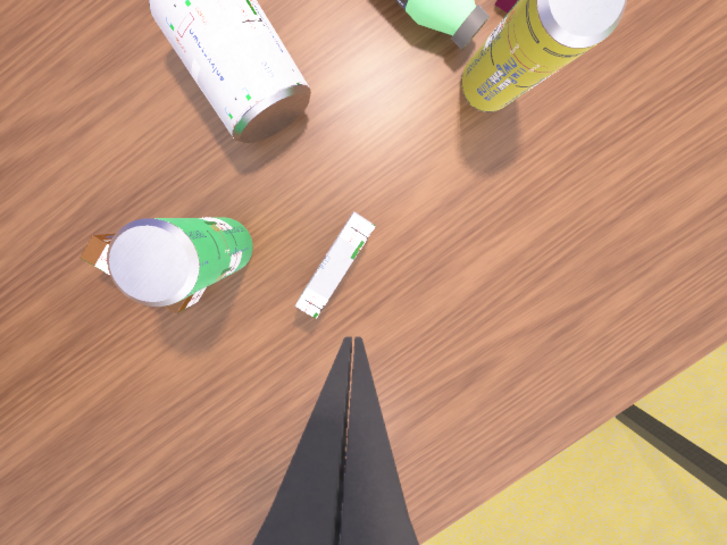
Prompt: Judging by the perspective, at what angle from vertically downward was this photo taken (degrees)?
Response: 10

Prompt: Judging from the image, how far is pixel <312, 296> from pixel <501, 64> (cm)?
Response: 23

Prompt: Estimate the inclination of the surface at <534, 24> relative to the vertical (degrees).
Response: 0

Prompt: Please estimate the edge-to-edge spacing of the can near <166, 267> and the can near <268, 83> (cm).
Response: 7

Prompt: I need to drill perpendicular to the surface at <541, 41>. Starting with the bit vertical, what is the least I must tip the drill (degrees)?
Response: 90

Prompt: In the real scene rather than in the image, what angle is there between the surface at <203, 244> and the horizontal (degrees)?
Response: 90

